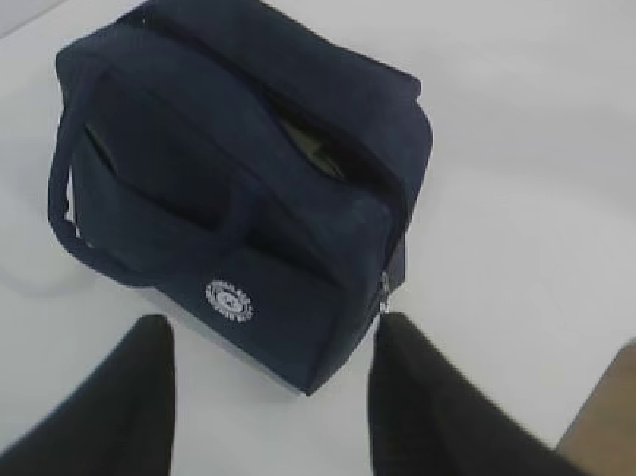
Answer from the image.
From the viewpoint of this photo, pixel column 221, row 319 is 0.457 metres away.
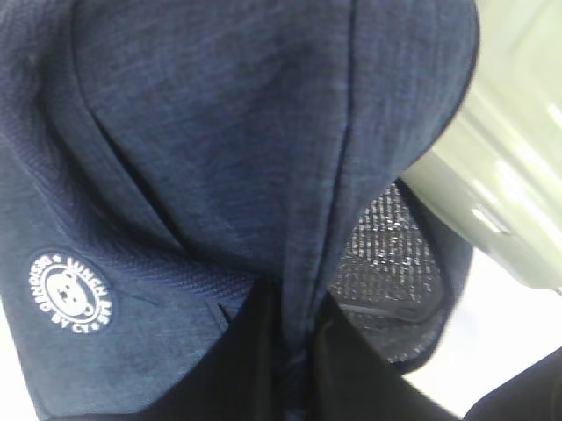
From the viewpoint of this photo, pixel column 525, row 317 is 0.337 metres away.
